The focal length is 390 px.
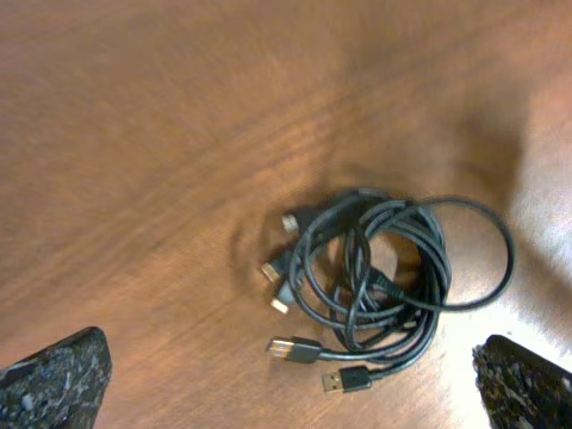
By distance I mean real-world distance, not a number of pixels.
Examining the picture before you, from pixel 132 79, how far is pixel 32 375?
28.5 cm

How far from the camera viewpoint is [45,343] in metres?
0.267

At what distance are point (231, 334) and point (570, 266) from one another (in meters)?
0.296

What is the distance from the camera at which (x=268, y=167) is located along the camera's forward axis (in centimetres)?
30.9

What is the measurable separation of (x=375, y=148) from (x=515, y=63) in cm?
17.1

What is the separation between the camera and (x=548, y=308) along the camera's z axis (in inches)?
12.53

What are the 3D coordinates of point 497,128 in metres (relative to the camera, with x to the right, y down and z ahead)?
(0.193, -0.079, 0.343)

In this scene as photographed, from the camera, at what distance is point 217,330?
28.2 cm

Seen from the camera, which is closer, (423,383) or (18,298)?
(18,298)

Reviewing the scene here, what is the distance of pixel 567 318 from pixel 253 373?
0.270 m

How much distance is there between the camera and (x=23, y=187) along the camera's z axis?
28.4 cm

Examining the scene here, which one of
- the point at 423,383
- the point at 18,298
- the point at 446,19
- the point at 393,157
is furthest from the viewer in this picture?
the point at 446,19

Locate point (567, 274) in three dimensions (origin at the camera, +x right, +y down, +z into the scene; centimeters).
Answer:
(24.7, 5.3, 32.6)

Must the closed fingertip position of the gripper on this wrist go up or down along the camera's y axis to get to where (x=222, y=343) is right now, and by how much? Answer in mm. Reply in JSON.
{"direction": "down", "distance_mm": 59}

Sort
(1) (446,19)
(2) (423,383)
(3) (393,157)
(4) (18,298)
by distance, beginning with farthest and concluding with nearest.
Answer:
(1) (446,19), (3) (393,157), (2) (423,383), (4) (18,298)

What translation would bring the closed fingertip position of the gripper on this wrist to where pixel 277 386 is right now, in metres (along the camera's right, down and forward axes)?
(-0.009, 0.091, 0.185)

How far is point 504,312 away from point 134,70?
1.180 feet

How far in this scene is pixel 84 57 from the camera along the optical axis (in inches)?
12.09

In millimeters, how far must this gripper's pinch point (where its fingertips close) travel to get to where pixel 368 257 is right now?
180

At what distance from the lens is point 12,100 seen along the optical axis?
294mm

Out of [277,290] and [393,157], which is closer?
[277,290]

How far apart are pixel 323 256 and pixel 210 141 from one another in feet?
0.416

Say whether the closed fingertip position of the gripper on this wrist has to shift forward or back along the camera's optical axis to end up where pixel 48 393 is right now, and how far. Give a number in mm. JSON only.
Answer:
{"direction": "back", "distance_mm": 22}

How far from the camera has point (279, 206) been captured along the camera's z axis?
11.98 inches

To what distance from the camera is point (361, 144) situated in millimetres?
322

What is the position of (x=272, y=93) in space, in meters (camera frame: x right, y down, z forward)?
(-0.011, -0.100, 0.321)

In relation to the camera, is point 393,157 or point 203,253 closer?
point 203,253
